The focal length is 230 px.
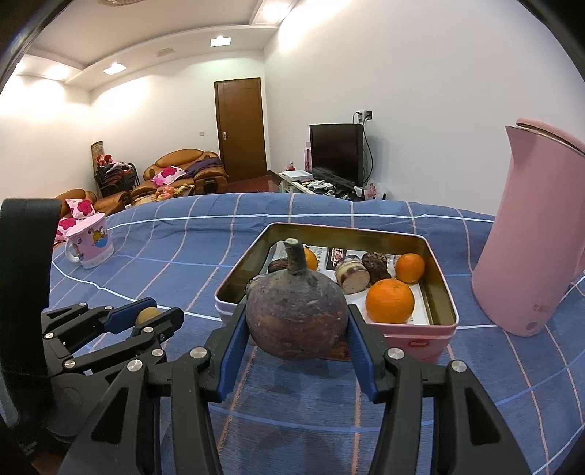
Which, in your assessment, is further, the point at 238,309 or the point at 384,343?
the point at 238,309

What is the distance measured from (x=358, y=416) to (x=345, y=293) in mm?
134

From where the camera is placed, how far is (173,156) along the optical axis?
3.270 m

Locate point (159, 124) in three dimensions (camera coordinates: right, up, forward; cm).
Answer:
(-253.2, 236.0, 312.4)

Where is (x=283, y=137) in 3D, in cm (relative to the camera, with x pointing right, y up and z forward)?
(-17.6, 178.1, 319.5)

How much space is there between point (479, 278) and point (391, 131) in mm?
1357

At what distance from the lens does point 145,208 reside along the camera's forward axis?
397 mm

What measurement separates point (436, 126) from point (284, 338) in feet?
4.246

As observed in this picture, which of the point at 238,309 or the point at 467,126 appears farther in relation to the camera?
the point at 467,126

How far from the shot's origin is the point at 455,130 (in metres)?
0.779

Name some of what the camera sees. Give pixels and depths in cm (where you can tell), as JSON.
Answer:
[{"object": "stem", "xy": [296, 257], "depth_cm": 9.7}, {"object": "pink tin", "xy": [421, 338], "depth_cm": 13.6}, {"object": "tall pink kettle", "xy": [538, 234]}]

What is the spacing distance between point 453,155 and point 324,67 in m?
1.643

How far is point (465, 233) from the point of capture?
26.3 centimetres

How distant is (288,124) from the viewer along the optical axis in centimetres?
291.5

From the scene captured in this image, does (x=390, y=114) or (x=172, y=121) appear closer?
(x=390, y=114)

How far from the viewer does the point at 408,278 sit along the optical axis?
235 millimetres

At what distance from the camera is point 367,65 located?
1.152m

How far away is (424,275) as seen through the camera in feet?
0.774
